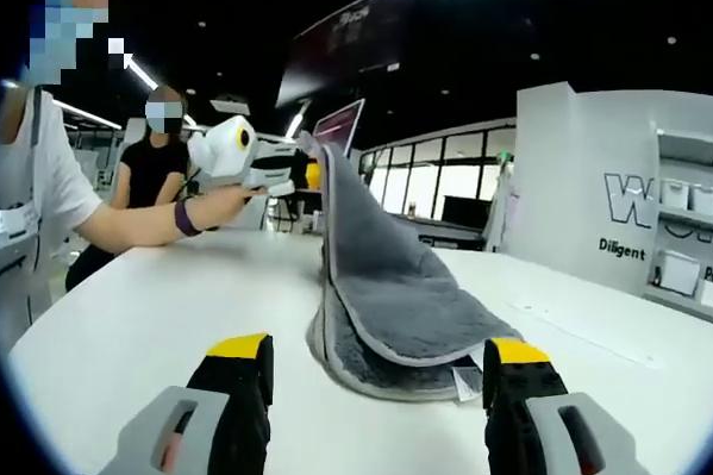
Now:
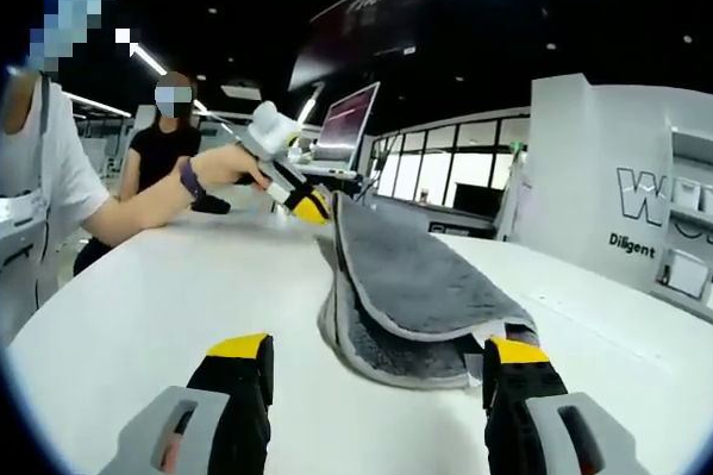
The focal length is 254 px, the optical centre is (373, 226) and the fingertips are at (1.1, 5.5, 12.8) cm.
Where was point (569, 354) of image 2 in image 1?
[562, 362]
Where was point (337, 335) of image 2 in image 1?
[325, 350]
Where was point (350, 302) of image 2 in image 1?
[338, 317]
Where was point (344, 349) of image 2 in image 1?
[332, 364]
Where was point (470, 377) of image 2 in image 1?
[459, 390]
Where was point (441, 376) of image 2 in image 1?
[428, 388]
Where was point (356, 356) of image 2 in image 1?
[343, 370]
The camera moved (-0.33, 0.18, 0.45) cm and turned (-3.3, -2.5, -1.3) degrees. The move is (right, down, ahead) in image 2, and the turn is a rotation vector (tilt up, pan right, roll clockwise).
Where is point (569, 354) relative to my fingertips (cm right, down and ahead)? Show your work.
Same point in image 1: (562, 362)
Lens distortion: too large to triangulate
Estimated depth: about 17.0 cm
Right of the camera: about 19.3 cm
Down from the camera: about 12.6 cm
Offset = (right, down, depth) - fingertips = (19.3, 12.6, 17.0) - (1.1, 5.5, 12.8) = (18.2, 7.1, 4.2) cm
Between the fingers? no
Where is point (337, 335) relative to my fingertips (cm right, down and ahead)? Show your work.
Same point in image 1: (325, 350)
Lens distortion: small
Without the rotation = (325, 350) rotated by (3.3, 2.5, 1.3) degrees = (335, 331)
Parallax in y = 331 - 335 = -4 px, too small to triangulate
Estimated depth: about 16.6 cm
Right of the camera: about -2.6 cm
Down from the camera: about 7.6 cm
Offset = (right, down, depth) - fingertips = (-2.6, 7.6, 16.6) - (1.1, 5.5, 12.8) = (-3.7, 2.1, 3.8) cm
Between the fingers? no
